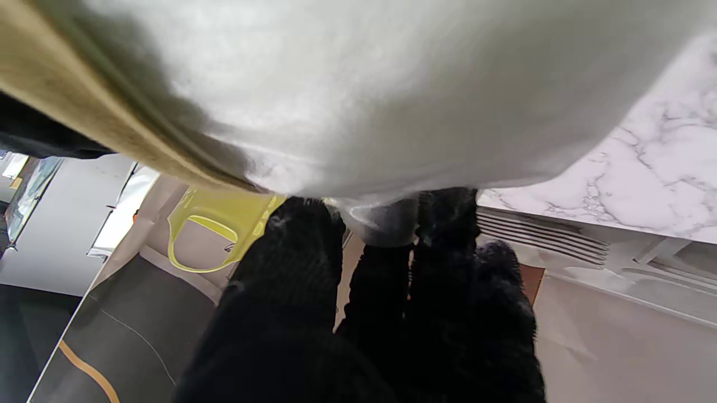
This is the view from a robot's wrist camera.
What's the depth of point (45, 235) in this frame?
3.520 metres
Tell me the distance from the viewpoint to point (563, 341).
0.355 metres
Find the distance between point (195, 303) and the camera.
0.713 metres
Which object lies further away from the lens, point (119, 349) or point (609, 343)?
point (119, 349)
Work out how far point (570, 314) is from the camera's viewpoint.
0.363 metres
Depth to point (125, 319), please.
0.789 metres
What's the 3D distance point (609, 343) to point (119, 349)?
0.990 metres
